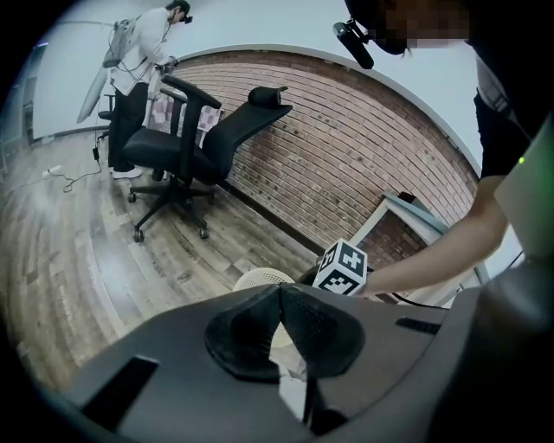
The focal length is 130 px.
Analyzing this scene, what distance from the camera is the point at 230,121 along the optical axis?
2.450ft

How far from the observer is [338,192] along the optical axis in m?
0.92

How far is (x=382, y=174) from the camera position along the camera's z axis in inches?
29.63

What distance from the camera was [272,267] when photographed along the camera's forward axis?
2.716ft

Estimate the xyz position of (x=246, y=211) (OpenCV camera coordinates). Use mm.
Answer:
(-300, -80, 1200)

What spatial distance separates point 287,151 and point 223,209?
0.71 metres

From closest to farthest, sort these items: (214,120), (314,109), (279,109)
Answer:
(279,109), (314,109), (214,120)

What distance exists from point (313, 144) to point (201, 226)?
95.5 centimetres

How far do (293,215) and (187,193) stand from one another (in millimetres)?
840

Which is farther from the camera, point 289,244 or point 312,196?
point 289,244

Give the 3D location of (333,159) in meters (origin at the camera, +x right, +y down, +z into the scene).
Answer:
(0.400, -0.439, 0.858)

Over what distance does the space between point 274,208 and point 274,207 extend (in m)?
0.02

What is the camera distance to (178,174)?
18.64 inches

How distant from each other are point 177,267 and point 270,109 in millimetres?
1038

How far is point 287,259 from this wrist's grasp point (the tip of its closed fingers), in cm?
88.2

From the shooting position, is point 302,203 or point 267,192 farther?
point 267,192

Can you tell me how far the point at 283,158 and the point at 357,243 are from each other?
2.993ft

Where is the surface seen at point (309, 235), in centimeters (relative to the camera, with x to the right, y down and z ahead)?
(27.5, 14.0, 113.5)

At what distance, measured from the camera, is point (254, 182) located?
1177 mm

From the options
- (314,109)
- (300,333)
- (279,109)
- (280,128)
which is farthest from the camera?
(280,128)

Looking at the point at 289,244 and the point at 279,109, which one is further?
the point at 289,244

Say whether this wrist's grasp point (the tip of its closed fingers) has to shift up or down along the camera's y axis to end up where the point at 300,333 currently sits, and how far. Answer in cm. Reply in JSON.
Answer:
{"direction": "down", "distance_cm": 2.9}

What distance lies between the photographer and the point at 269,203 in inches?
46.72

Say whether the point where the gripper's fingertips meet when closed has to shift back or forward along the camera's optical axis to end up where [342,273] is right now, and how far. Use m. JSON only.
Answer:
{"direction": "forward", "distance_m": 0.074}

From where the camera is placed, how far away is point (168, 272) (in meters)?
0.50

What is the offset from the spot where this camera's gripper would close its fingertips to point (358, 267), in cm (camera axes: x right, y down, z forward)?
(12.4, 2.5, 7.8)

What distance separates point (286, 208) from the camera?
1.13m
